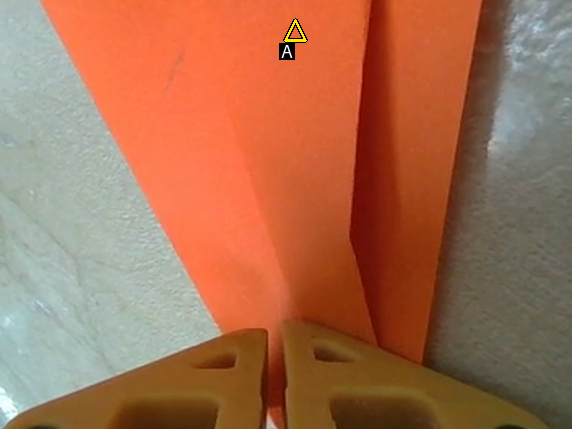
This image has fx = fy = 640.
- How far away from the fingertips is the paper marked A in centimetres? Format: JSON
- {"answer_cm": 4.8}
